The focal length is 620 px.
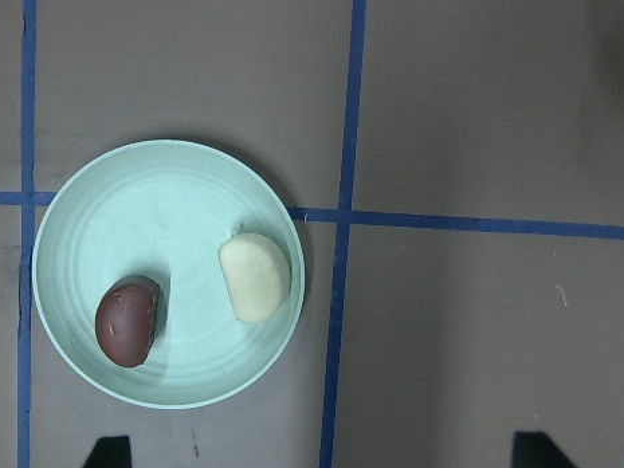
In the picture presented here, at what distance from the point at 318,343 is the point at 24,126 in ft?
0.915

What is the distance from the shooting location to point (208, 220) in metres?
0.467

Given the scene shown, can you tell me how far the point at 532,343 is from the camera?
49.1cm

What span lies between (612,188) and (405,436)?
24.6 centimetres

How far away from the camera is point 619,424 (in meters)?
0.503

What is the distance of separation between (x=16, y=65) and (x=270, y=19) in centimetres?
19.2

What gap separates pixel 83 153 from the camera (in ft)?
1.504

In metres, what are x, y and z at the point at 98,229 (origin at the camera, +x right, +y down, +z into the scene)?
(-0.162, -0.003, 0.463)

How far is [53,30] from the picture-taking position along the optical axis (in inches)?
17.54

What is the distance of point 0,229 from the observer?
0.463 m

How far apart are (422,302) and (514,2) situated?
9.09 inches

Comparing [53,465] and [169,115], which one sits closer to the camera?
[169,115]

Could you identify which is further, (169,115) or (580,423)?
(580,423)

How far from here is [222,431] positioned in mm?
492

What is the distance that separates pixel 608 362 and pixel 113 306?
37.7 cm

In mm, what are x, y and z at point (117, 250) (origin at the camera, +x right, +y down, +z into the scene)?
(-149, 12, 466)

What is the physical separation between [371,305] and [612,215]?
0.631 ft

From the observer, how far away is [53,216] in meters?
0.441

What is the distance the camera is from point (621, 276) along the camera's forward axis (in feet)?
1.597

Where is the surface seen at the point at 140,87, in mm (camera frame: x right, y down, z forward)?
(-128, -109, 454)

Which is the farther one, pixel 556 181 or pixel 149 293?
pixel 556 181
